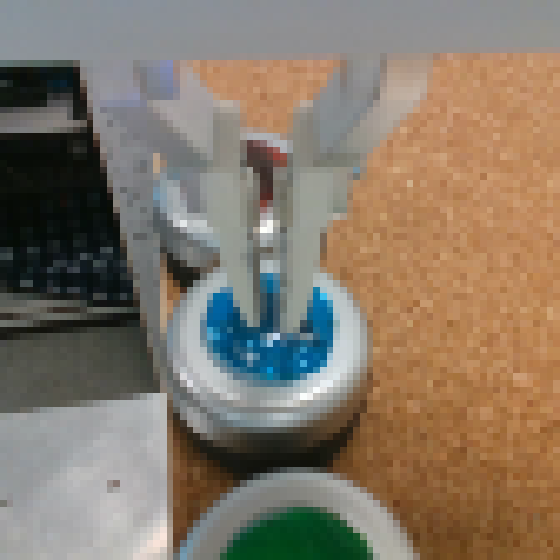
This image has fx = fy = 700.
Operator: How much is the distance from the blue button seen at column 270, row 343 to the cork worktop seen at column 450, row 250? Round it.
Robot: Close to 5 inches.
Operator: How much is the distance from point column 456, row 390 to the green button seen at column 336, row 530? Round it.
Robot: Close to 4 inches.
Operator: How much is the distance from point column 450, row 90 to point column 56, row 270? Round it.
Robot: Close to 69 inches.
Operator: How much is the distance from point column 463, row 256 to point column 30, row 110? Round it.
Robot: Close to 63 inches.
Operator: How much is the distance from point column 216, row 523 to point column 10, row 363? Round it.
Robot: Close to 74 inches.
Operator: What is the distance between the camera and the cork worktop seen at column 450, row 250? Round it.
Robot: 12 inches or so.
